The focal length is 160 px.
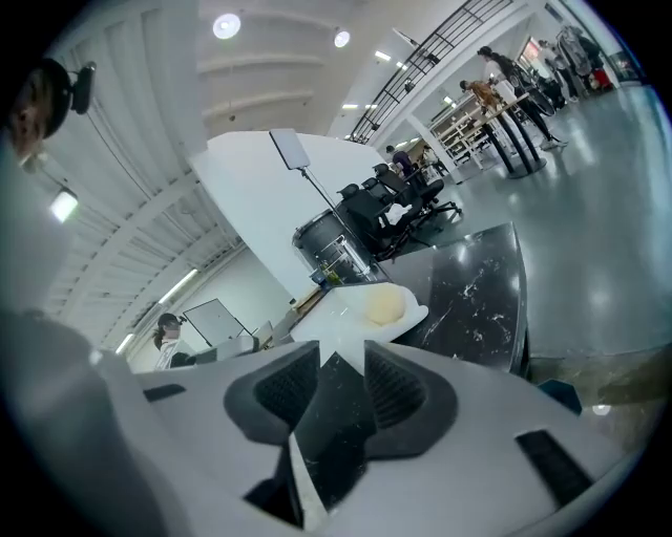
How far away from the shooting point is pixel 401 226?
4.915ft

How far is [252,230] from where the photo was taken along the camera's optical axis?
4.745ft

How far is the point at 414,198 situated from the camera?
1.632m

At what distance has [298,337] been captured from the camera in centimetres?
53.9

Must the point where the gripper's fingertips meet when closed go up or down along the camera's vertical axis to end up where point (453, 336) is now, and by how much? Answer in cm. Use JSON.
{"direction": "down", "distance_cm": 4.0}

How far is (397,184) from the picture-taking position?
1.868m

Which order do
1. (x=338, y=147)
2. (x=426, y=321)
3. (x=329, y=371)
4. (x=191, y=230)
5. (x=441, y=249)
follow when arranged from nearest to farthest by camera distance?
(x=426, y=321)
(x=329, y=371)
(x=441, y=249)
(x=191, y=230)
(x=338, y=147)

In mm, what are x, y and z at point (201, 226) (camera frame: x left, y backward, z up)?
(2704, -2514, 766)

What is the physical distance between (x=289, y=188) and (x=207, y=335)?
260.4cm

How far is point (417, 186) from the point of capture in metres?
1.711

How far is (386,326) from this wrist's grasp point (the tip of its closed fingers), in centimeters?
13.6

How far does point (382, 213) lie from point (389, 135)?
488.9 centimetres

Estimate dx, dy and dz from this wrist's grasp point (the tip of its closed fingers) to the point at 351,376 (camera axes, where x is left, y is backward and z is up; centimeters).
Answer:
(-2.9, -12.6, -13.3)

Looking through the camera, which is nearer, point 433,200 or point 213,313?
point 433,200

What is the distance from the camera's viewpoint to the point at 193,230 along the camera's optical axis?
2.409 metres

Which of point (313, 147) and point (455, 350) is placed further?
point (313, 147)

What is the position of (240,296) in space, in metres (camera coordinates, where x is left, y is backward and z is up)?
(2.749, -4.045, -0.897)

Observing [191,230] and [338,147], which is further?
[338,147]

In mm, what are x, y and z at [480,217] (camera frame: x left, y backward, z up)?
(-1424, -1237, 472)

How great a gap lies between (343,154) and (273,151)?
147.7 cm

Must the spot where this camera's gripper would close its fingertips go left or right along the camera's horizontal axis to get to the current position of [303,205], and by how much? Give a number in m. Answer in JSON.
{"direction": "left", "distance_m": 0.443}

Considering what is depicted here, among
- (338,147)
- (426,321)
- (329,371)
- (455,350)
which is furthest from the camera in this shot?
(338,147)

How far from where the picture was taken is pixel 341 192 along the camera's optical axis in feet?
6.052

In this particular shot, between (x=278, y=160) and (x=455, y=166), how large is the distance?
4.620m

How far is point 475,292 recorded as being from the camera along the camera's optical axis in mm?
195

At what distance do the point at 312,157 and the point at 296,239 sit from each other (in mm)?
1824

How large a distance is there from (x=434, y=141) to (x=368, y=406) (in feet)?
18.226
